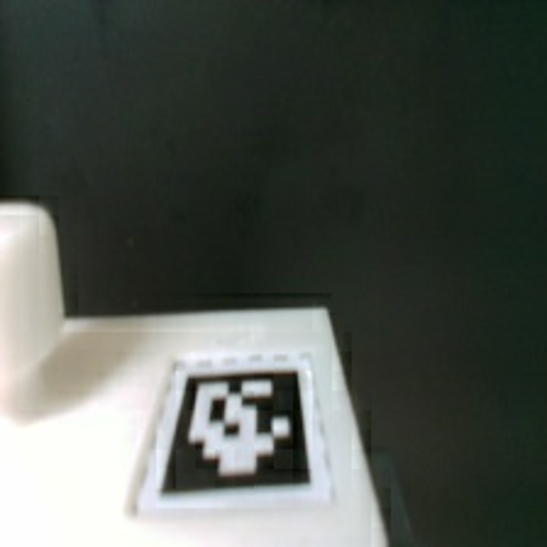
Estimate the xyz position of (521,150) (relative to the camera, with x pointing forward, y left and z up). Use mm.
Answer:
(128, -81, 22)

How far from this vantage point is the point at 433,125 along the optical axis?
12.6 cm

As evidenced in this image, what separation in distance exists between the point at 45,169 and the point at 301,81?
84 millimetres

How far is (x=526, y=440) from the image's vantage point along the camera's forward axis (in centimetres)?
14.9

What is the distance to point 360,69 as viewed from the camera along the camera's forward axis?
12.2 centimetres

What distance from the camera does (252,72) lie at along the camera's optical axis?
0.399ft

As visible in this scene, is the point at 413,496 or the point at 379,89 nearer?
the point at 379,89

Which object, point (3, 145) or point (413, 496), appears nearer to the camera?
point (3, 145)

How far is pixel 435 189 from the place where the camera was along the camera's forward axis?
13.0cm

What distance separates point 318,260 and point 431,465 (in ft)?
0.214

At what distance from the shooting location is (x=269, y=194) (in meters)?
0.129

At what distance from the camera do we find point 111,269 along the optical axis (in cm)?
13.2

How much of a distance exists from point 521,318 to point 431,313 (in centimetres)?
3.3

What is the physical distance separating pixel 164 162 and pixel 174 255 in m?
0.018

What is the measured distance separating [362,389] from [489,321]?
0.155 feet

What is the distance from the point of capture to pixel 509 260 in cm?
13.5

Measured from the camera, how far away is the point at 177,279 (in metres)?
0.133

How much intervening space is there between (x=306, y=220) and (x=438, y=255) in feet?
0.153

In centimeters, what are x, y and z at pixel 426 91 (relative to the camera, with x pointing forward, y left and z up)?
(12.4, -4.8, 3.2)

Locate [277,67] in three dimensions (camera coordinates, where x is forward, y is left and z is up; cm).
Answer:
(12.2, 0.0, 3.6)

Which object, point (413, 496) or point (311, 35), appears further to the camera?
point (413, 496)
